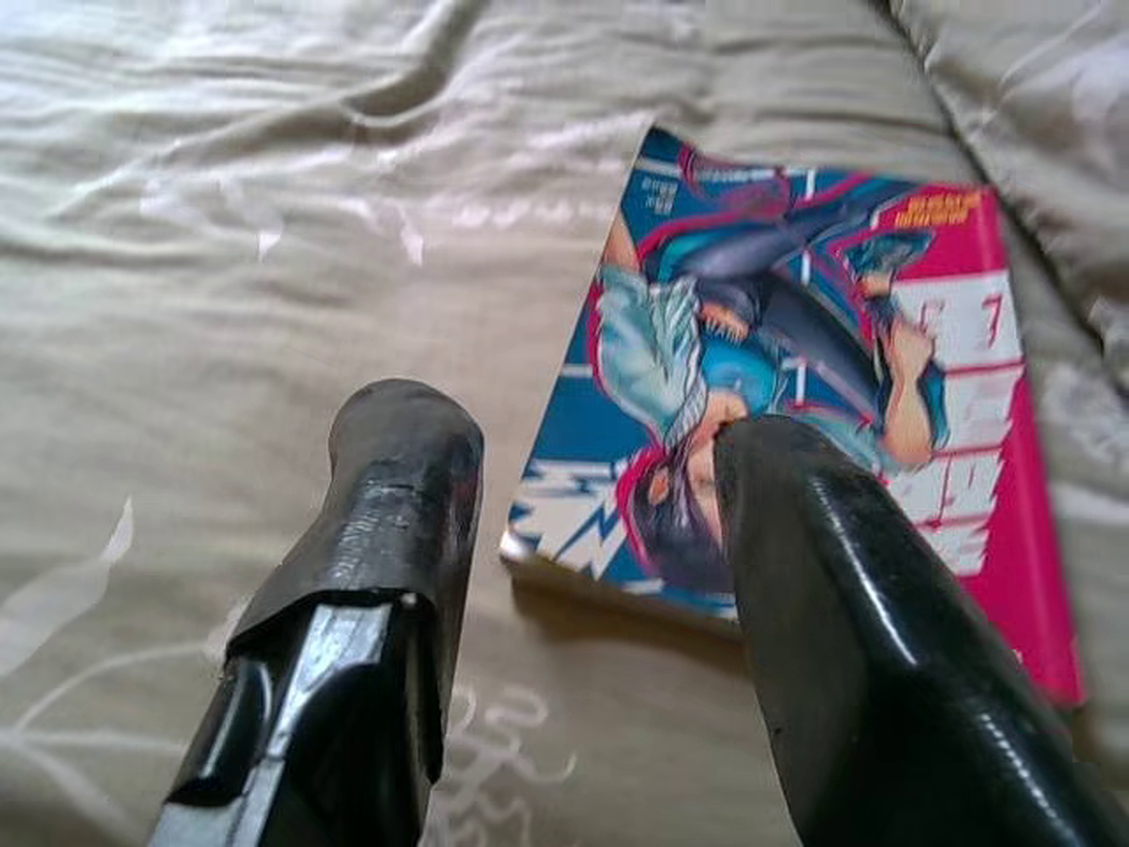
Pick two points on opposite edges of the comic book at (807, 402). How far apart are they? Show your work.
Real size ≈ 14.7 cm
Edge pixels: (566, 353), (1037, 450)
Size in pixels = sqrt((1037 - 566)^2 + (450 - 353)^2) = 481 px
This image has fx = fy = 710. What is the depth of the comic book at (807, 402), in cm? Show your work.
Distance from the camera = focal length * real size / size in pixels = 710 * 14.7 / 481 = 21.7 cm
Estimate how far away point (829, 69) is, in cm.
37.0
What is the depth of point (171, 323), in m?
0.245
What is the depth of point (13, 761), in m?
0.162
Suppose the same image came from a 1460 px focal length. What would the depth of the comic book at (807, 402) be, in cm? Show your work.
Distance from the camera = focal length * real size / size in pixels = 1460 * 14.7 / 481 = 44.6 cm
